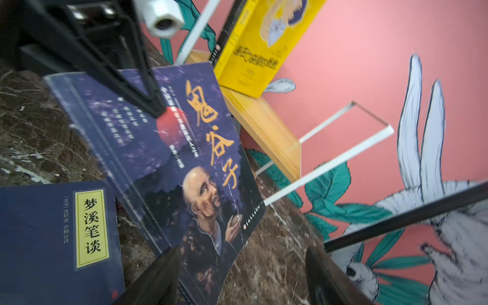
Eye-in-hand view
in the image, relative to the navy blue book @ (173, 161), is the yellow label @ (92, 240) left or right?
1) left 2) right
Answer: 1
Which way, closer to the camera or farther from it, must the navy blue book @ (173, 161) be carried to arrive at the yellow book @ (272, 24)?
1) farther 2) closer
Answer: 1
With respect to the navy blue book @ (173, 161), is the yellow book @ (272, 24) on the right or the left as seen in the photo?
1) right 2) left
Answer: 1
